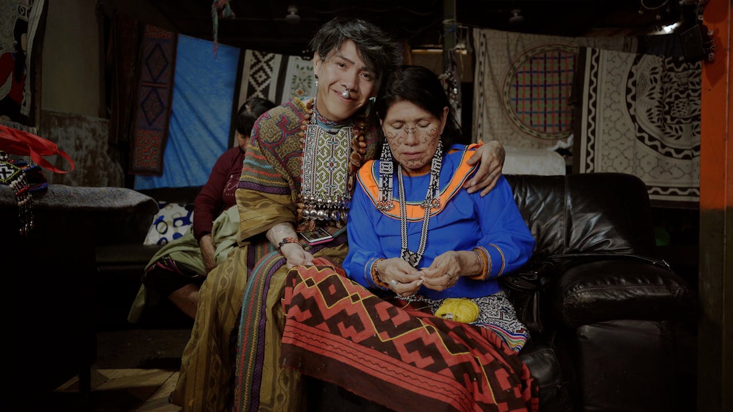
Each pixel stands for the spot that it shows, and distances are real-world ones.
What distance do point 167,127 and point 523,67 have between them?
11.1 feet

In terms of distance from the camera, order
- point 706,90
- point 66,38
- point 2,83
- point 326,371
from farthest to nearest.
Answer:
point 66,38, point 2,83, point 706,90, point 326,371

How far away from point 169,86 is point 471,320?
13.0 ft

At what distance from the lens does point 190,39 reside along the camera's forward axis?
15.3ft

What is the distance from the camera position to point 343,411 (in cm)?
161

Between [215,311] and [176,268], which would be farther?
[176,268]

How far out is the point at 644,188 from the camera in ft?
7.60

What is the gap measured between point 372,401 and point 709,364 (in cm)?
140

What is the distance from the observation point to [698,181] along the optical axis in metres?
4.07

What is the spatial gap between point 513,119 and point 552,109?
0.36 metres

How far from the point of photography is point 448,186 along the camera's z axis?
191 cm

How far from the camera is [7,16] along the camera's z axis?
96.9 inches

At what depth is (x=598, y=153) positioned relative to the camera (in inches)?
169

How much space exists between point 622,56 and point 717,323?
3.11 m

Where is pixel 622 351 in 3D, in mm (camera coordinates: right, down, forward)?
(848, 483, 1623)

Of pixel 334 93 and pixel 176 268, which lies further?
pixel 176 268

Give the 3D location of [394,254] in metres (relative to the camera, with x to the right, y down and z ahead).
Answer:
(0.11, 0.19, 1.91)

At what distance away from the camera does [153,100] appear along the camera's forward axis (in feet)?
15.0

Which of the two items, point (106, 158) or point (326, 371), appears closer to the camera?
point (326, 371)

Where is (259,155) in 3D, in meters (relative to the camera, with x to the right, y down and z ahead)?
(-0.46, -0.21, 2.09)

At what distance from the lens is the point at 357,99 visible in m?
2.04

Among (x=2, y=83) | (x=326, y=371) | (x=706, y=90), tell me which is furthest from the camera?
(x=2, y=83)

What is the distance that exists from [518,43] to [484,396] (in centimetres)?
390
